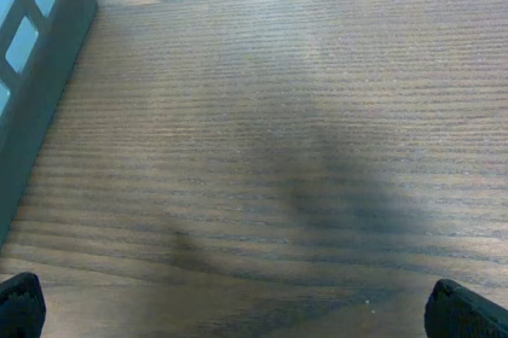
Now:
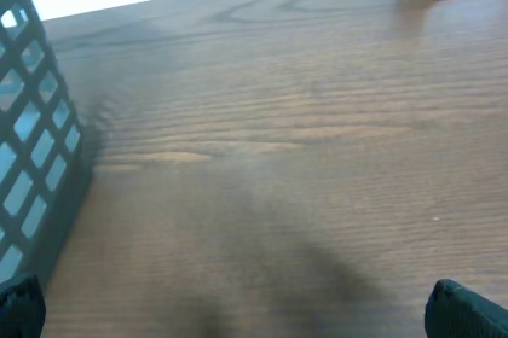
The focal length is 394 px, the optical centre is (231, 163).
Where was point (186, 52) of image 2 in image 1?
out of view
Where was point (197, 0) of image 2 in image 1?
out of view
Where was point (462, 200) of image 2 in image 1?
out of view
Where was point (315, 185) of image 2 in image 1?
[383, 31]
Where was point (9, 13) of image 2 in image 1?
out of view
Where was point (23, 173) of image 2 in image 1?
out of view
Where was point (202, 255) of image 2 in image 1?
[234, 109]
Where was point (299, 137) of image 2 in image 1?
out of view
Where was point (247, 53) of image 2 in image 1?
out of view
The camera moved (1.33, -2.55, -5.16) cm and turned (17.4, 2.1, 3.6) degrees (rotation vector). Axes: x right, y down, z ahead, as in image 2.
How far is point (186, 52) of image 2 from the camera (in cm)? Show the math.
Match in image 1: out of view, so can't triangulate
Estimated depth ~ 44.9 cm
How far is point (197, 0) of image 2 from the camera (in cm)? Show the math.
Match in image 1: out of view, so can't triangulate
Estimated depth ~ 54.5 cm
